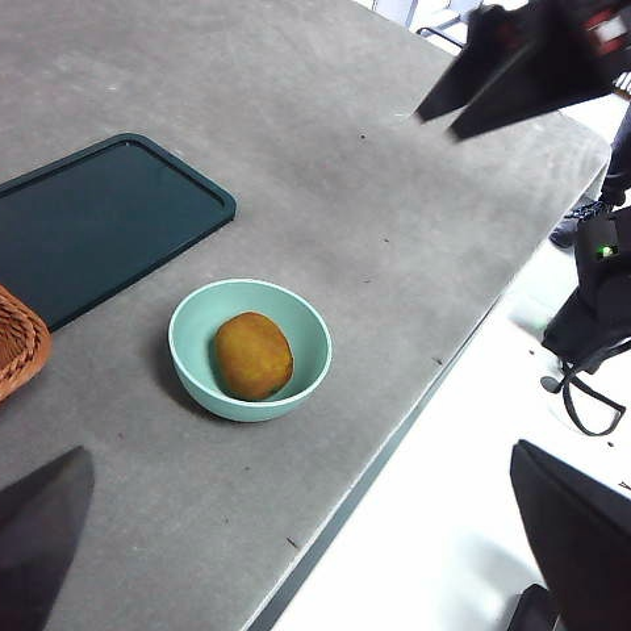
Operator: From the viewpoint of someone looking back toward the camera, is the bowl at (x=189, y=346) on their left or right?
Robot: right
Operator: Rotating the image by a half turn, which half holds the bowl at (x=189, y=346), left or right?
Robot: right
